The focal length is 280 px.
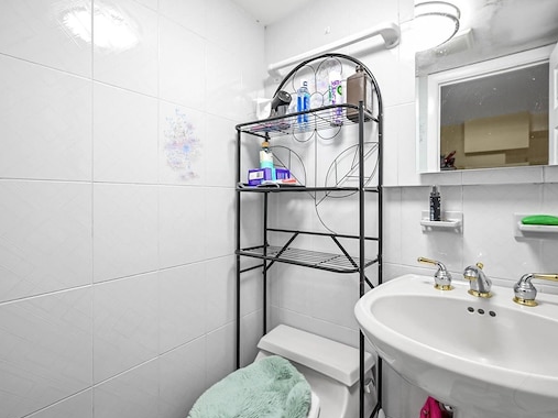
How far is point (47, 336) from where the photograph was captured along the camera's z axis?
83cm

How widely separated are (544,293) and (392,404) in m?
0.71

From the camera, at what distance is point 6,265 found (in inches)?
29.8

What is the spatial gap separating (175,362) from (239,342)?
31 centimetres

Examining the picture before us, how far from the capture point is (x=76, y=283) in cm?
88

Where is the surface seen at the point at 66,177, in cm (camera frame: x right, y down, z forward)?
(-62, -9, 85)

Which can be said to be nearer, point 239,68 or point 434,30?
point 434,30

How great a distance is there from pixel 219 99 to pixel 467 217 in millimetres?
1127

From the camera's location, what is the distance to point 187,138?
3.83ft

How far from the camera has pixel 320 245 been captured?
4.43ft

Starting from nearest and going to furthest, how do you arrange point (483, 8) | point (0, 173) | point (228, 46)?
point (0, 173) → point (483, 8) → point (228, 46)

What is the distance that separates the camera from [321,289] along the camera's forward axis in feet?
4.42

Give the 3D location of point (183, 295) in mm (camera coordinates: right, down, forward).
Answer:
(-387, 351, 1165)

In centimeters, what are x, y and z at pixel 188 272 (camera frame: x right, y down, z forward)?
(-37, 26, 118)

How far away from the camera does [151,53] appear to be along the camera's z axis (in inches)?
41.3

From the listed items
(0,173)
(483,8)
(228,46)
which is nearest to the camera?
(0,173)

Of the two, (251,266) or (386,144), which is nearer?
(386,144)

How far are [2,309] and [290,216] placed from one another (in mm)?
1066

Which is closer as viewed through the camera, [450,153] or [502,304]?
[502,304]

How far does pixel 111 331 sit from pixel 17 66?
817 mm

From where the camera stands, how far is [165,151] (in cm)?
109

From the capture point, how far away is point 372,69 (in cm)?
118

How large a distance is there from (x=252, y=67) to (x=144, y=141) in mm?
749
